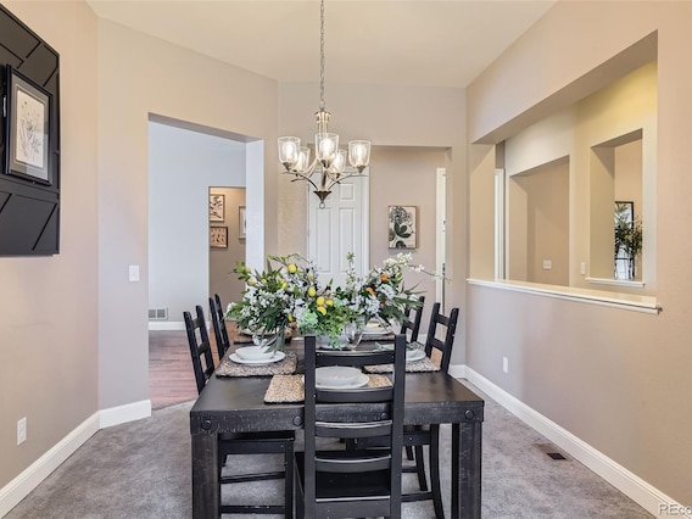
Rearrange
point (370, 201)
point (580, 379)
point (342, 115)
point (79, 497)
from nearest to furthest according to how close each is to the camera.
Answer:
1. point (79, 497)
2. point (580, 379)
3. point (342, 115)
4. point (370, 201)

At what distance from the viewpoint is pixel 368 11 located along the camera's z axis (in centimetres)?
318

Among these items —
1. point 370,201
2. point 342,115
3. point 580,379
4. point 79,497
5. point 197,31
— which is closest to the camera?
point 79,497

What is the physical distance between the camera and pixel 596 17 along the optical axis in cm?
265

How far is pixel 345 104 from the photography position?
4586 millimetres

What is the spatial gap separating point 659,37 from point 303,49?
2523mm

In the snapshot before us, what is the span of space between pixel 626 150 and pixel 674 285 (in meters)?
3.62

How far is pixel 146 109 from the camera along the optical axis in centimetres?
358

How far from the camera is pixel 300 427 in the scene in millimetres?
1618

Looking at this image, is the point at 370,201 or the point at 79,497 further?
the point at 370,201

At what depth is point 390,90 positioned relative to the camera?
15.2 feet

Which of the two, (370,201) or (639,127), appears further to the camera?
(370,201)

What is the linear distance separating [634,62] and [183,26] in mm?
2990

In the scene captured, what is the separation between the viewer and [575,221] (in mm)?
4728

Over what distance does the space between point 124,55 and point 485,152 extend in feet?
10.7

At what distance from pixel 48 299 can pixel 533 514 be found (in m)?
2.82

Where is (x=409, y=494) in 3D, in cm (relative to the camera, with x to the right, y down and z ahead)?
(30, 112, 222)

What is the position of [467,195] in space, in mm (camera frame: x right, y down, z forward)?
(1208, -637, 4637)

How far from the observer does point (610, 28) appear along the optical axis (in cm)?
254

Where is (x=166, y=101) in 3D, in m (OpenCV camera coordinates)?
(-1.42, -1.25, 3.70)

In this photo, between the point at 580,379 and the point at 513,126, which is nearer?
the point at 580,379

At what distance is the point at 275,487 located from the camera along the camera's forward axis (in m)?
2.47

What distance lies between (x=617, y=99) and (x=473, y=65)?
1.27 m
